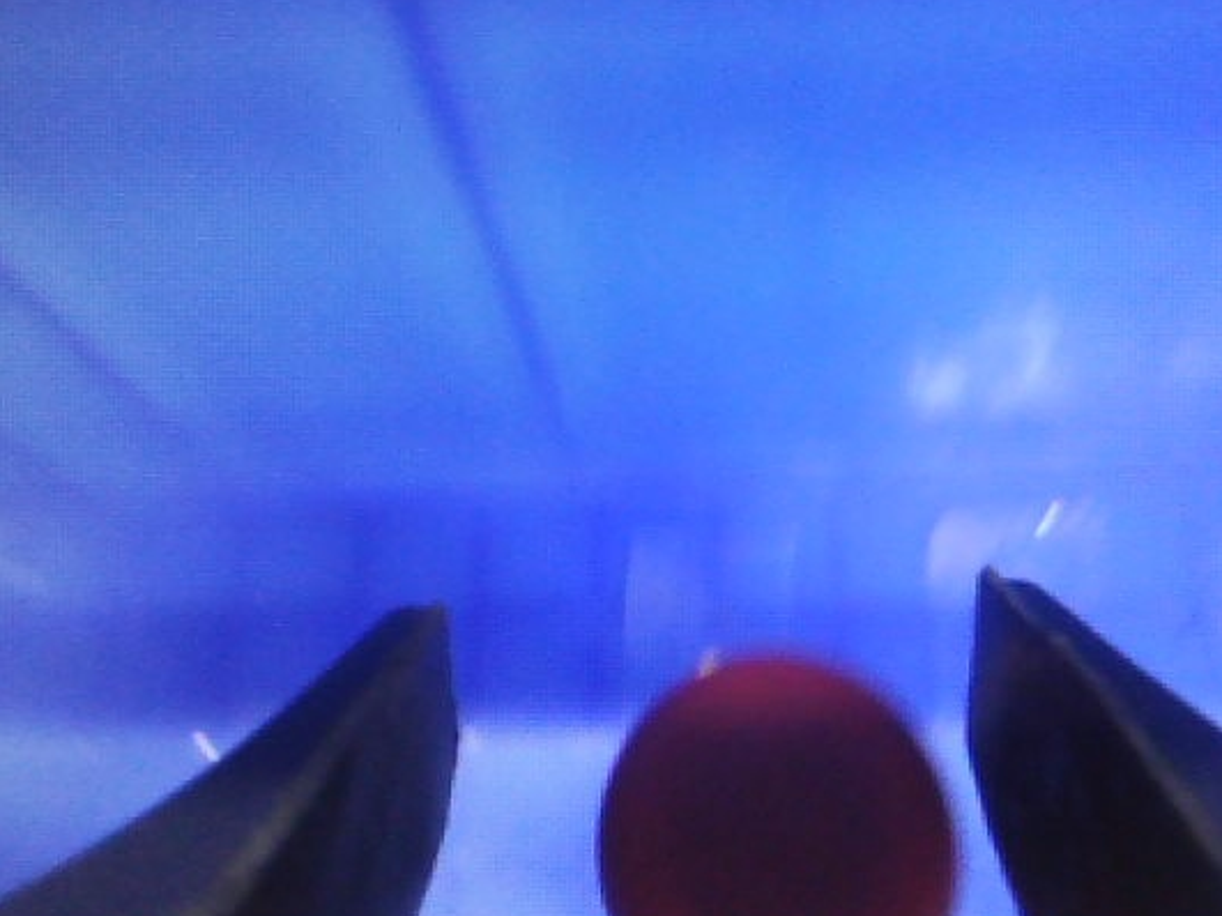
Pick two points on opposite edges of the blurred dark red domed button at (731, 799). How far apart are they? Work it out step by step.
Actual size ≈ 3.8 cm
Edges: (601, 799), (946, 799)
Size in pixels = 946 - 601 = 345 px
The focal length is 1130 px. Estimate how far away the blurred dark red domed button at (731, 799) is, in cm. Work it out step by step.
Distance = focal length × actual size / size in pixels = 1130 × 3.8 / 345 = 12.4 cm
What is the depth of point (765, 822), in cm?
12.3
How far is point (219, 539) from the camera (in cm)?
21.5
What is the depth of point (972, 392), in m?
0.184
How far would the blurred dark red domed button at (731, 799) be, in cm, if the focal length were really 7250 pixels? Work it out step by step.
Distance = focal length × actual size / size in pixels = 7250 × 3.8 / 345 = 79.9 cm
